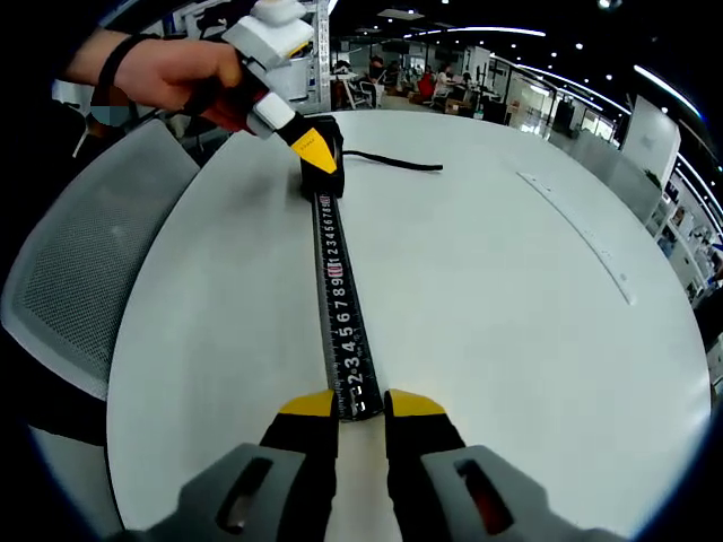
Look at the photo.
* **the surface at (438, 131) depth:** 0.462 m
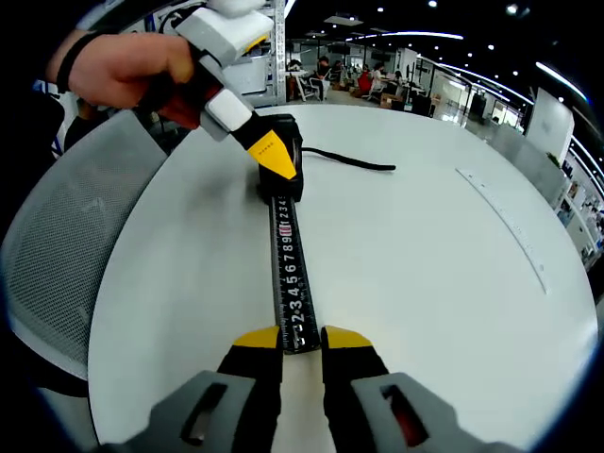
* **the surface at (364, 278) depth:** 0.157 m
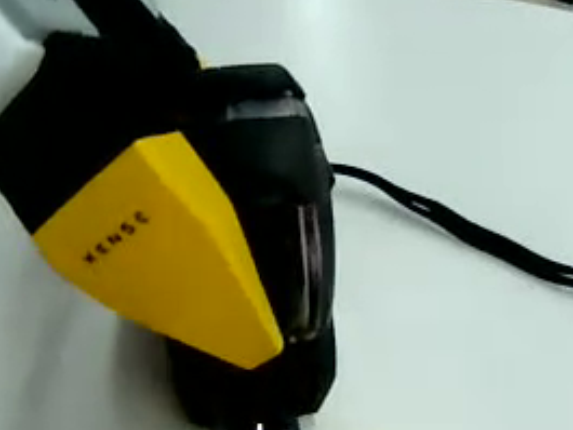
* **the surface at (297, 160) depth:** 0.102 m
